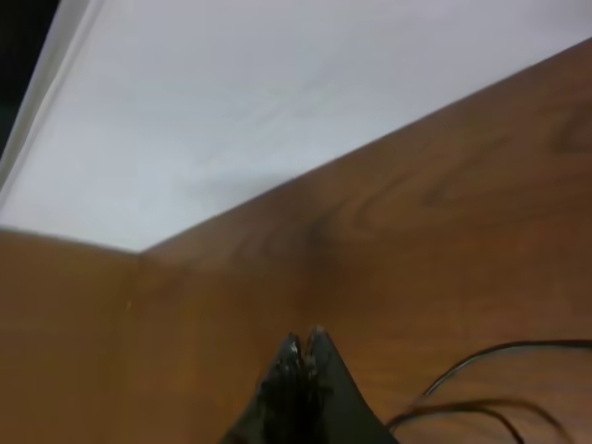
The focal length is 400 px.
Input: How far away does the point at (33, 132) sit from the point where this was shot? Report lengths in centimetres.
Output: 54.6
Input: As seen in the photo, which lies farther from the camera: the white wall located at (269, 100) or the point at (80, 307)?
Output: point at (80, 307)
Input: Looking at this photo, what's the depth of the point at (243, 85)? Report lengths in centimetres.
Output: 43.7
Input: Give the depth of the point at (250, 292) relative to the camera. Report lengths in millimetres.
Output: 677
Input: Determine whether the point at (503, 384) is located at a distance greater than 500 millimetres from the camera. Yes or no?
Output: No
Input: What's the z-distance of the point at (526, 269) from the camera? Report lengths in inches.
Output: 14.4
